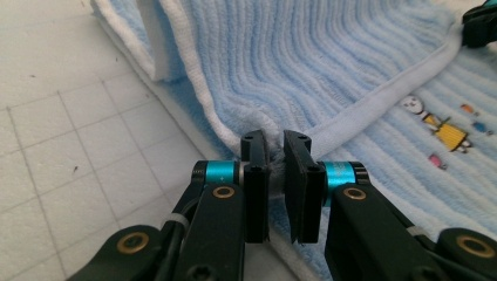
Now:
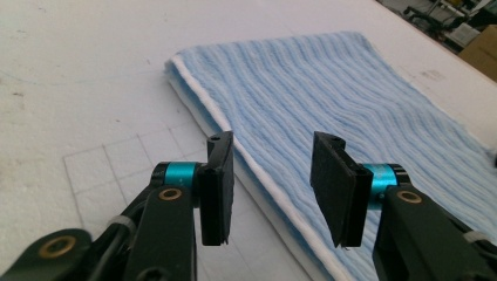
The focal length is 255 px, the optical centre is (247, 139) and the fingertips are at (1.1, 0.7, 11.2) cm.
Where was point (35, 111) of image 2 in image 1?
out of view
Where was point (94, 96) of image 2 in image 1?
[2, 48]
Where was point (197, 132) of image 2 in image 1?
[138, 84]
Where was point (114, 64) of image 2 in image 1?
[34, 9]
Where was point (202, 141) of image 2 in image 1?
[145, 93]
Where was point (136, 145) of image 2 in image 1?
[55, 104]
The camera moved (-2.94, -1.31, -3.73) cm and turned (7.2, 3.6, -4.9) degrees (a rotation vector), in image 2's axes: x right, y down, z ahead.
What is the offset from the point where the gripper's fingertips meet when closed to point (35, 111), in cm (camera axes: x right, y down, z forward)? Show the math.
Same point in image 1: out of view, so can't triangulate
Depth ≈ 14.4 cm
Right of the camera = (x - centre x) · depth / focal length = (35 - 247) · 14.4 / 255 = -12.0 cm
Down from the camera = (y - centre y) · depth / focal length = (111 - 139) · 14.4 / 255 = -1.6 cm
Offset = (right, down, depth) - fingertips = (-12.0, -1.6, 14.4) - (1.1, 0.7, 11.2) = (-13.1, -2.3, 3.2) cm
Between the fingers? no
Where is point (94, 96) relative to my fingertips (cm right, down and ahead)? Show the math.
Same point in image 1: (2, 48)
Lens distortion: small
Without the rotation = (2, 48) rotated by (-7.2, -3.6, 4.9) degrees = (-12, 57)
Shift in x = -12 - 94 = -106 px
Pixels from centre = -12 - 247 = -259 px
Depth = (focal length · move right - pixels from centre · move ahead) / shift = (255 · (-2.94) - (-259) · (-3.73)) / (-106) = (-749.7 - 966.07) / (-106) = -1715.77 / (-106) = 16.2 cm
Right of the camera = (x - centre x) · depth / focal length = (94 - 247) · 16.2 / 255 = -9.7 cm
Down from the camera = (y - centre y) · depth / focal length = (96 - 139) · 16.2 / 255 = -2.7 cm
Offset = (right, down, depth) - fingertips = (-9.7, -2.7, 16.2) - (1.1, 0.7, 11.2) = (-10.8, -3.4, 5.0) cm
Between the fingers? no
